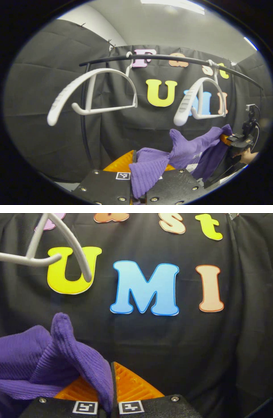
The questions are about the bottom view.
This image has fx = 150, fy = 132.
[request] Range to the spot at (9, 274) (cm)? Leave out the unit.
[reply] 59.9
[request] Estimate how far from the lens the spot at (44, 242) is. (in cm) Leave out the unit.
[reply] 62.7
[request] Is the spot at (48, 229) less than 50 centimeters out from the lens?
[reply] No
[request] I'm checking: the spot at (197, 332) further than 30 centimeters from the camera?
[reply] Yes
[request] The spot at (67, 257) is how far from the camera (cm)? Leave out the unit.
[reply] 66.0
